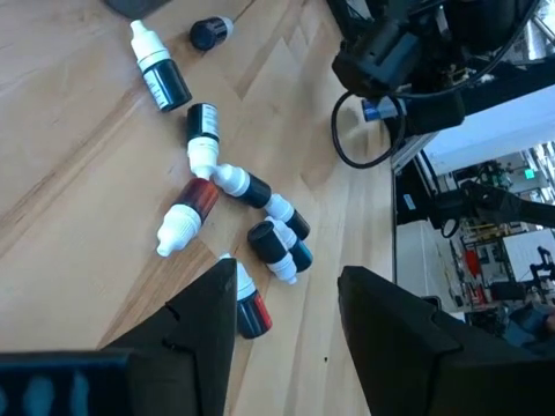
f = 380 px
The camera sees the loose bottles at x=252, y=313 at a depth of 8 inches.
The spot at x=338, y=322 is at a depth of 13 inches.
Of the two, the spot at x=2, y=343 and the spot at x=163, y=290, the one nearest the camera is the spot at x=2, y=343.
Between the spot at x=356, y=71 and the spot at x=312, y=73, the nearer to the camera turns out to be the spot at x=356, y=71.
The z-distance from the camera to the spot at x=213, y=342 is 3 inches.
